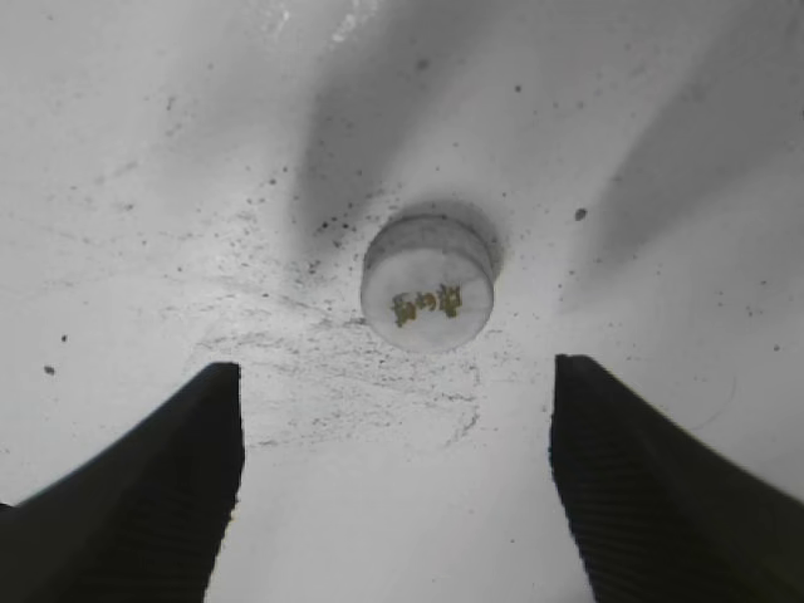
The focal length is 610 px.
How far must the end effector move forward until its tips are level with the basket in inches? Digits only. Basket not found
